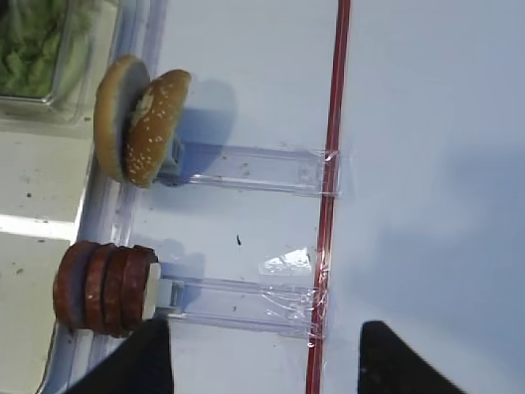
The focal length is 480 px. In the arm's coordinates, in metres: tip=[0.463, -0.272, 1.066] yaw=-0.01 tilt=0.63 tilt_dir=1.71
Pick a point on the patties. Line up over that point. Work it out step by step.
Patties: pixel (105, 289)
Where the gripper would land: (299, 349)
Offset right in the picture ≈ -0.127 m
Offset up in the picture ≈ 0.039 m
Picture right, in the arm's axes = (cos(yaw), sin(yaw)) = (cos(-0.01), sin(-0.01)) = (1.000, -0.010)
Picture up, in the arm's axes = (-sin(yaw), cos(yaw)) = (0.010, 1.000)
Move = offset right * picture right + offset up * picture up = -0.127 * (1.000, -0.010) + 0.039 * (0.010, 1.000) = (-0.127, 0.040) m
Target = tip + move = (0.463, -0.272) + (-0.127, 0.040) = (0.336, -0.232) m
Length of the move = sqrt((-0.127)^2 + 0.040^2) = 0.133 m
Lined up before moving (within 0.02 m)? 0.133 >= 0.02, so no
